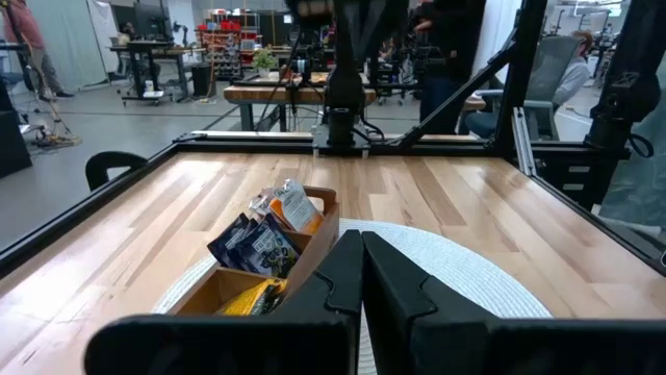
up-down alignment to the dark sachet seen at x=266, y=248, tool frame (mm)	108 down
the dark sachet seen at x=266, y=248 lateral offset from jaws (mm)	78 to the left
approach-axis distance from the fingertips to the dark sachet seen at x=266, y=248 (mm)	191
